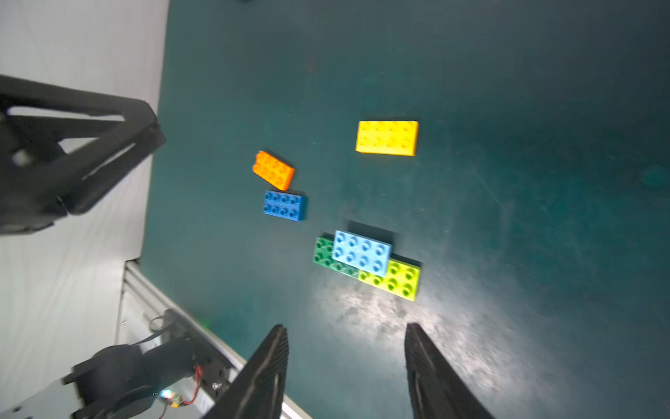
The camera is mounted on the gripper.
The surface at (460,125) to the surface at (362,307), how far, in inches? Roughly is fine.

Close to 8 inches.

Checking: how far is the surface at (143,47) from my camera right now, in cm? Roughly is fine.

Its depth is about 50 centimeters.

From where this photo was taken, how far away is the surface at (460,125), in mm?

It's roughly 235 millimeters from the lens.

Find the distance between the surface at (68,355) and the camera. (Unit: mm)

It's about 554 millimeters away.

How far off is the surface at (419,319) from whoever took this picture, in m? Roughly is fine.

Its depth is about 0.25 meters.

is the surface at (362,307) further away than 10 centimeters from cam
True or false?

true

